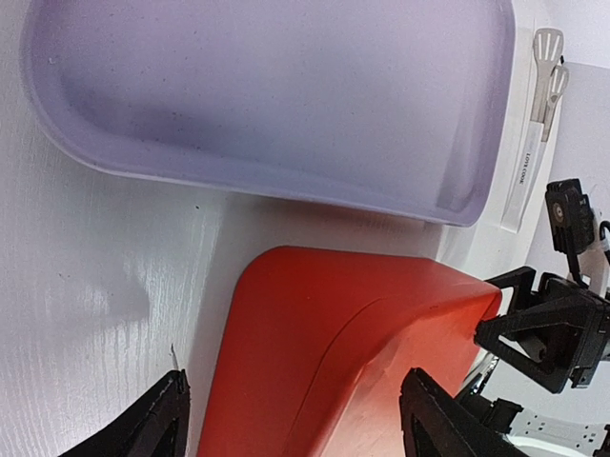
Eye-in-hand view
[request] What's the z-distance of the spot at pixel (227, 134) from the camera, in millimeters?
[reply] 104 mm
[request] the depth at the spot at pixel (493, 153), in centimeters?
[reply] 24.5 cm
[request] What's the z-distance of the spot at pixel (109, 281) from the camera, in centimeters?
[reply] 9.4 cm
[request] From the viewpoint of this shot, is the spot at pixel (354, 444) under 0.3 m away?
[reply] yes
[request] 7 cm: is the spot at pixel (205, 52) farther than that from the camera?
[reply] yes
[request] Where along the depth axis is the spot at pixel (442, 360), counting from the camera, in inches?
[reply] 5.5 in
